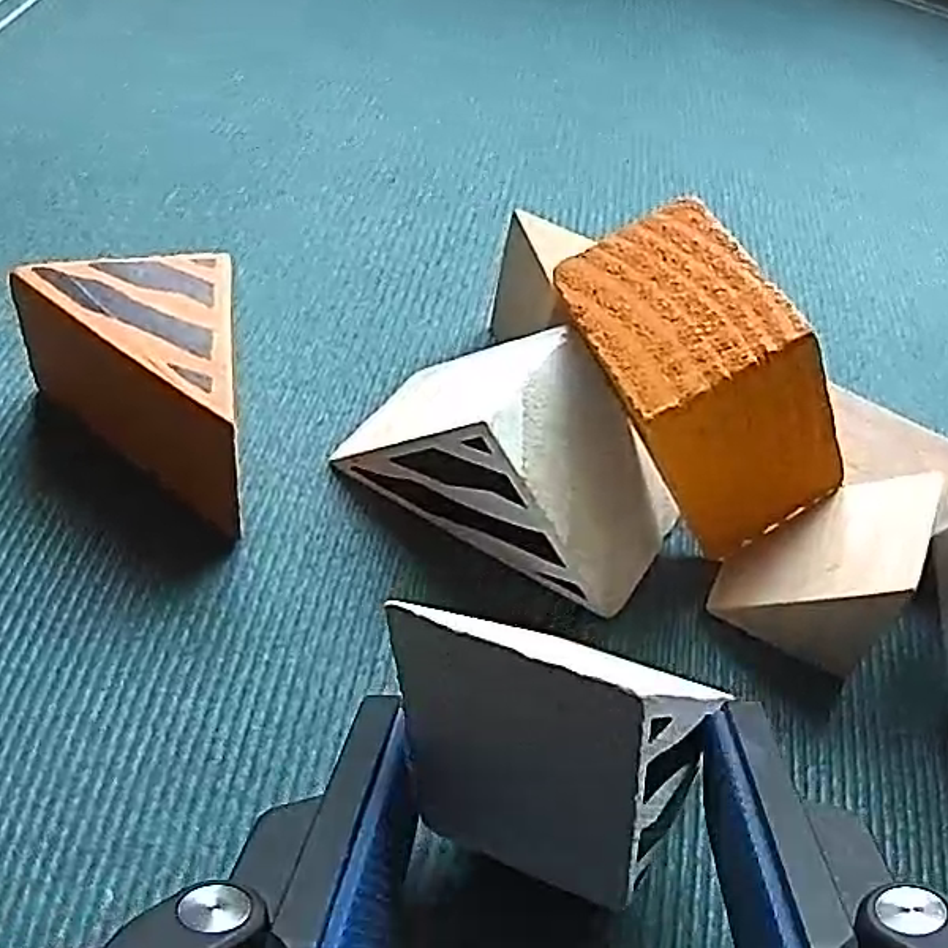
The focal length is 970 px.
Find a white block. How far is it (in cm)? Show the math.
Location: (514, 444)
Edge pixels: (471, 544), (583, 346)
Size in the image = sqrt((583 - 471)^2 + (544 - 346)^2) = 227 px
Actual size ≈ 3.8 cm
Distance from the camera = focal length * actual size / size in the image = 970 * 3.8 / 227 = 16.2 cm
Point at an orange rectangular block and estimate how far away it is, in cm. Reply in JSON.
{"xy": [714, 365], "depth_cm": 14.4}
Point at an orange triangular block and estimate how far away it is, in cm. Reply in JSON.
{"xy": [127, 337], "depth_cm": 14.3}
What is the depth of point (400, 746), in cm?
11.3
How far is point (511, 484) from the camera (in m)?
0.152
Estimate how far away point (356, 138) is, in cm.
25.0
